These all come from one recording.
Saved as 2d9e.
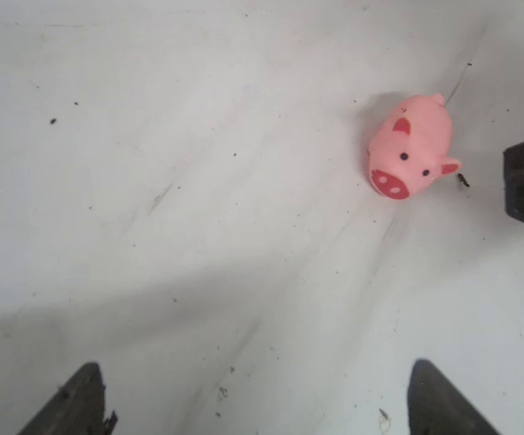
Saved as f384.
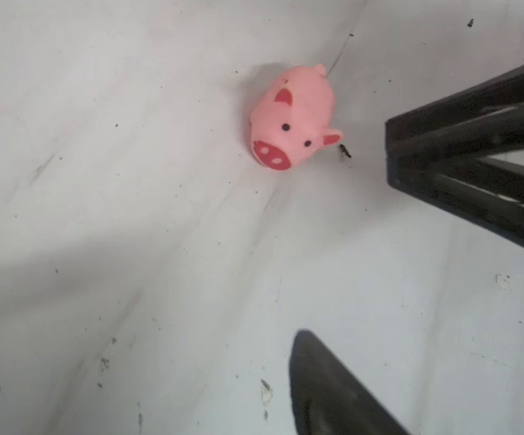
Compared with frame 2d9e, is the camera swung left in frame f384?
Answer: no
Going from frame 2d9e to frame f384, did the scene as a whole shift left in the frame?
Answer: yes
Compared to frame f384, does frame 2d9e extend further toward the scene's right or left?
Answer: left
